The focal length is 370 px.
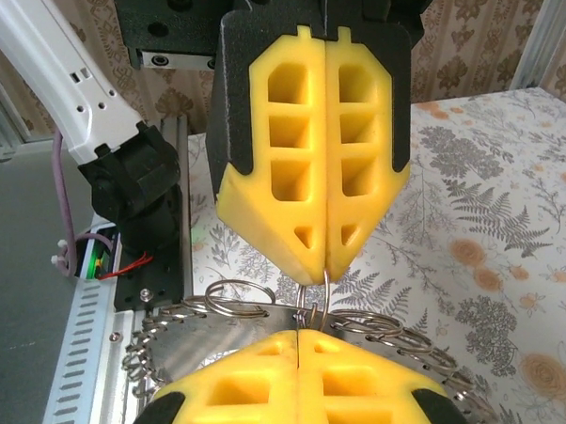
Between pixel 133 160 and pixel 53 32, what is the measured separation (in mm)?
123

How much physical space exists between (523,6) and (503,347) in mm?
675

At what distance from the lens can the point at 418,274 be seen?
410 millimetres

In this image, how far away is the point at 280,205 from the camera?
0.091 metres

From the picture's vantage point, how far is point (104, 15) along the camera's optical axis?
0.562 meters

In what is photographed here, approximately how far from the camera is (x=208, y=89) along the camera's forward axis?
674mm

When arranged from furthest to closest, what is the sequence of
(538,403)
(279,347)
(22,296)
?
(22,296)
(538,403)
(279,347)

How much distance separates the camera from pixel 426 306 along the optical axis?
381mm

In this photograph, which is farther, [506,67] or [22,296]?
[506,67]

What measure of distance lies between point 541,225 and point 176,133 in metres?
0.572

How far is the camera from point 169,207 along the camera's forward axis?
451 millimetres

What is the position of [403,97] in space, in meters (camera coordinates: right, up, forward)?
(0.033, 0.031, 0.098)

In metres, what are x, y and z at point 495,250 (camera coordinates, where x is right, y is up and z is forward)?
(0.253, -0.046, 0.429)

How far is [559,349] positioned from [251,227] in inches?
15.10

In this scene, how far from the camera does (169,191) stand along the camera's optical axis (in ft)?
1.550

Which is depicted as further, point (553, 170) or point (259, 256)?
point (553, 170)

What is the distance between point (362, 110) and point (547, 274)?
0.424m

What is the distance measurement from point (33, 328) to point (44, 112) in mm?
414

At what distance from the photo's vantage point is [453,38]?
27.61 inches

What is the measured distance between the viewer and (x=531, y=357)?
0.336 metres

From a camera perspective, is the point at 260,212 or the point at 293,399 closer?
the point at 293,399

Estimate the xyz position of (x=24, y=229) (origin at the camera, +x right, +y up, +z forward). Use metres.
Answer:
(-0.344, -0.024, 0.494)

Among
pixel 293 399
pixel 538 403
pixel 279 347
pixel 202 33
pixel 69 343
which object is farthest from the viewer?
pixel 69 343
